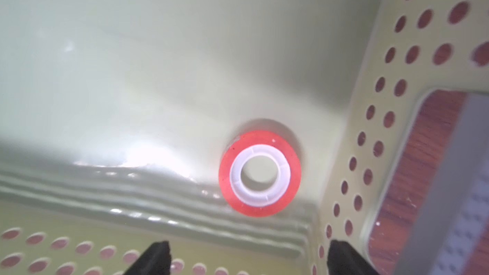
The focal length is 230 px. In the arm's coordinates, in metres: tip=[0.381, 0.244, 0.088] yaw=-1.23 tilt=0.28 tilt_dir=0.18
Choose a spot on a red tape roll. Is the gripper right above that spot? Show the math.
Red tape roll: pixel (258, 201)
Spot straight below the gripper: (234, 187)
Offset right in the picture ≈ 0.017 m
Offset up in the picture ≈ -0.009 m
Picture right, in the arm's axes = (cos(yaw), sin(yaw)) = (cos(-1.23), sin(-1.23)) = (0.334, -0.942)
Picture up, in the arm's axes = (-sin(yaw), cos(yaw)) = (0.942, 0.334)
Move = offset right · picture right + offset up · picture up = 0.017 · (0.334, -0.942) + (-0.009) · (0.942, 0.334) = (-0.003, -0.019) m
New position = tip + move = (0.381, 0.244) + (-0.003, -0.019) = (0.378, 0.225) m
Length of the move = √((-0.003)² + (-0.019)²) = 0.019 m
Lined up (within 0.02 m)? 0.019 < 0.02, so yes
